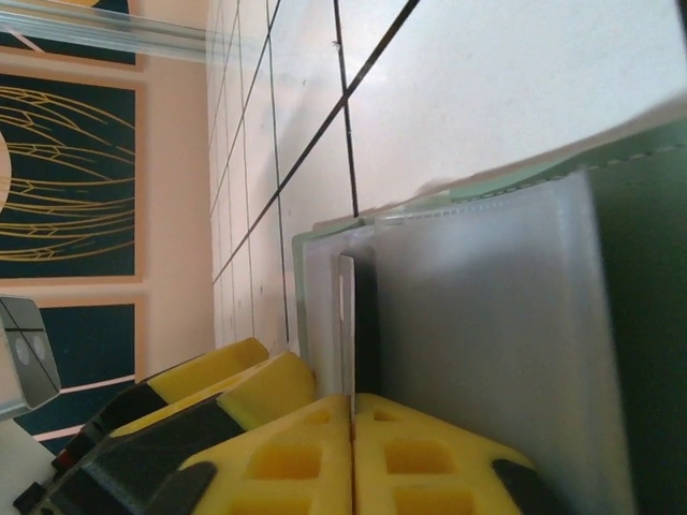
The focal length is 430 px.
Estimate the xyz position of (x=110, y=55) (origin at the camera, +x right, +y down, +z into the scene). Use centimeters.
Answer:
(-38.2, -33.9, 68.7)

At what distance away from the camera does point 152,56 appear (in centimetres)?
71.0

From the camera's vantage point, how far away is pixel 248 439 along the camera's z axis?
71 mm

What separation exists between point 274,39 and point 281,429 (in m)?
0.230

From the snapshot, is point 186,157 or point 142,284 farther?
point 186,157

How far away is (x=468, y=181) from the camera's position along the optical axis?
0.286ft

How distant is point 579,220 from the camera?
0.061m

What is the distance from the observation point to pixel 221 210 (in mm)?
503

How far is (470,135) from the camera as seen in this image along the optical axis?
86 mm

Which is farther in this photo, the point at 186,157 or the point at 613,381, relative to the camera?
the point at 186,157

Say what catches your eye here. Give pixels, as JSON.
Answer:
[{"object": "card", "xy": [346, 322]}]

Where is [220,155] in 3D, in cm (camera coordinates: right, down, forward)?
(-14.6, -12.8, 50.5)

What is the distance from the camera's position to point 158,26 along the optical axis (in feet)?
2.262

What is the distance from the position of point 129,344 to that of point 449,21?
65.3 centimetres

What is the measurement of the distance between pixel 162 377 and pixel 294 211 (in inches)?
4.49

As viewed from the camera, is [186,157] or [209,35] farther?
[186,157]

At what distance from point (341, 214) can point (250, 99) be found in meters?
0.202

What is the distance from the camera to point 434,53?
0.321 feet
